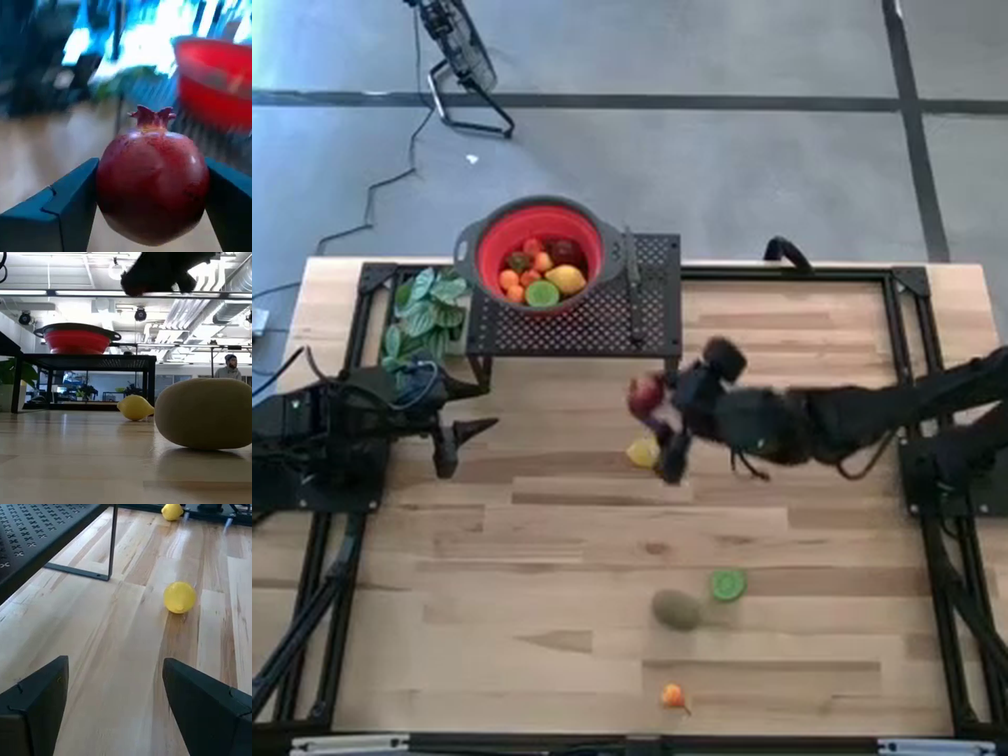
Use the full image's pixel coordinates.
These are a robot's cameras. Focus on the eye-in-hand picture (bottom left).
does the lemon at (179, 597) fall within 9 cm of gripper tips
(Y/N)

N

